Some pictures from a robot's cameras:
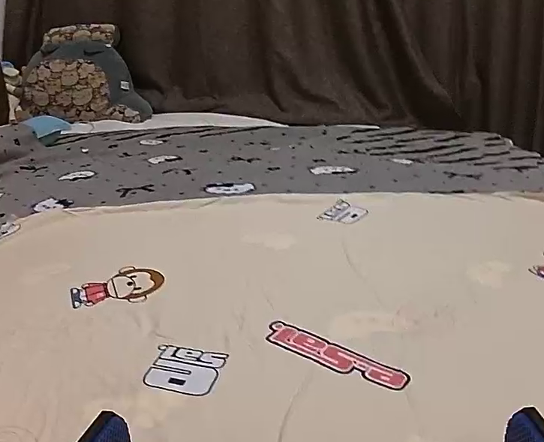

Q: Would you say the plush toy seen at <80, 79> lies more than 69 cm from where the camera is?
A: Yes
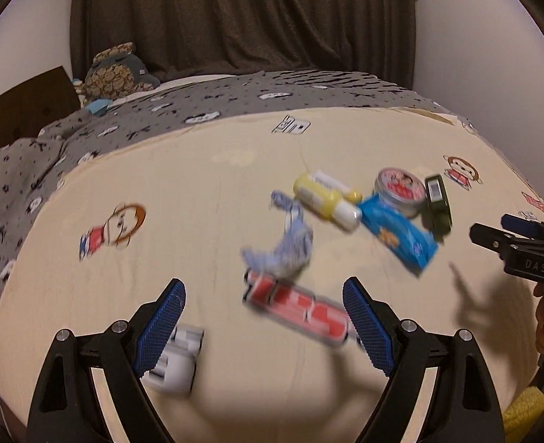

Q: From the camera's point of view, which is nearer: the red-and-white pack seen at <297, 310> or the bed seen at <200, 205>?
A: The red-and-white pack is closer.
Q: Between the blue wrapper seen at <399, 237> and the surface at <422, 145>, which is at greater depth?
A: The surface at <422, 145> is more distant.
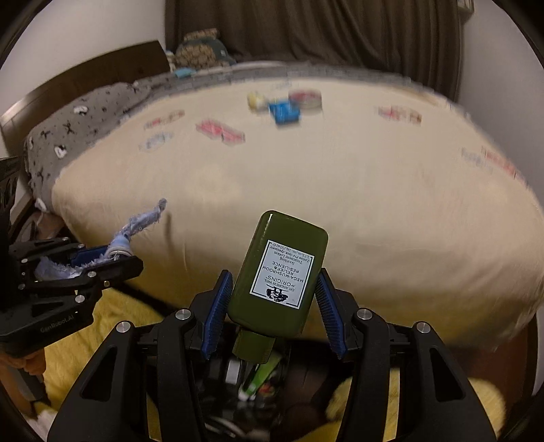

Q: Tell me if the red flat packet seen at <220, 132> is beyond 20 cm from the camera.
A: Yes
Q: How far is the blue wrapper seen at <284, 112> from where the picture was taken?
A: It's roughly 30.2 cm from the lens.
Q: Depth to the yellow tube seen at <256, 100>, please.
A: I'd estimate 36.1 cm.
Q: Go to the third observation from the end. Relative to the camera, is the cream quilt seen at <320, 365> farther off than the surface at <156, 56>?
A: No
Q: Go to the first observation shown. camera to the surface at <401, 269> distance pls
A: About 55.2 cm.
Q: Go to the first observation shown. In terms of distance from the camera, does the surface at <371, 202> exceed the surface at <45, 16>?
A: No
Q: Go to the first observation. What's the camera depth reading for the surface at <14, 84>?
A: Its depth is about 162.4 cm.
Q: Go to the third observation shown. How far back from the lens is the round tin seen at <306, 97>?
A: 34.1 cm.
